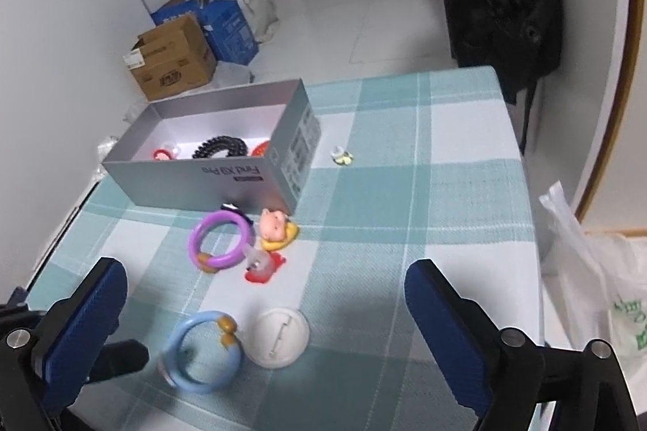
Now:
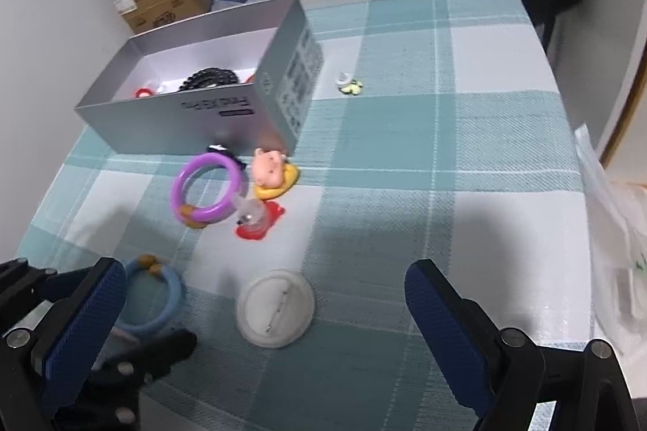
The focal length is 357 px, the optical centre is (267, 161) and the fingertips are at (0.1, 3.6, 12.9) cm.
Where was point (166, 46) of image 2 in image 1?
[183, 113]
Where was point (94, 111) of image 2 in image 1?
[117, 168]
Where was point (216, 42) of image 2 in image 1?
[229, 114]
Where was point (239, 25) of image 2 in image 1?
[249, 100]
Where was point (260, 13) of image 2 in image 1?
[268, 91]
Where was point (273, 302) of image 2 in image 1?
[275, 332]
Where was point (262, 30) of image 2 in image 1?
[269, 107]
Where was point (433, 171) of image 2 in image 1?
[408, 228]
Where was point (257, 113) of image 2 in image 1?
[265, 180]
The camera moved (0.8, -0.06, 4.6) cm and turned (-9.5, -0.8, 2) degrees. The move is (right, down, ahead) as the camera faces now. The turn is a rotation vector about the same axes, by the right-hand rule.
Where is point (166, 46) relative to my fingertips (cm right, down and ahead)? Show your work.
In image 1: (183, 113)
Lens distortion: too large to triangulate
Depth by eye ≈ 31.5 cm
Right of the camera ≈ -9.6 cm
Down from the camera ≈ -10.9 cm
From the fingertips = (right, down, depth) - fingertips = (-9.6, -10.9, 31.5) - (0.1, 3.6, 12.9) = (-9.7, -14.5, 18.6) cm
Between the fingers? no
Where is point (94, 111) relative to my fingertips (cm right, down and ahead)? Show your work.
In image 1: (117, 168)
Lens distortion: too large to triangulate
Depth by eye ≈ 26.1 cm
Right of the camera ≈ -13.9 cm
Down from the camera ≈ -4.0 cm
From the fingertips = (right, down, depth) - fingertips = (-13.9, -4.0, 26.1) - (0.1, 3.6, 12.9) = (-14.0, -7.6, 13.2) cm
Between the fingers? no
